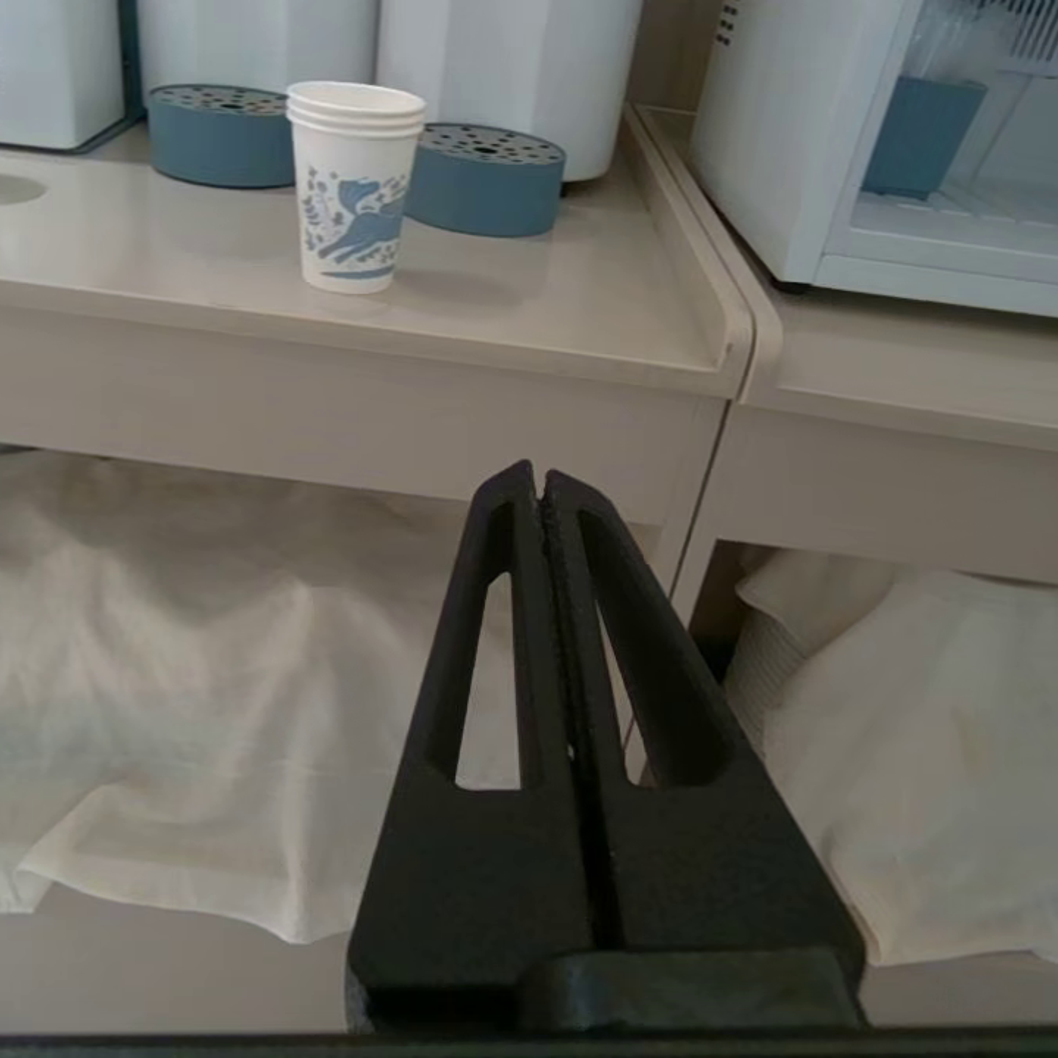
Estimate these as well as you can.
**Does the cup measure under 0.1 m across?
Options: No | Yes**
Yes

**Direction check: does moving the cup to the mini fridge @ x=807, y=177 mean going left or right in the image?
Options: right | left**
right

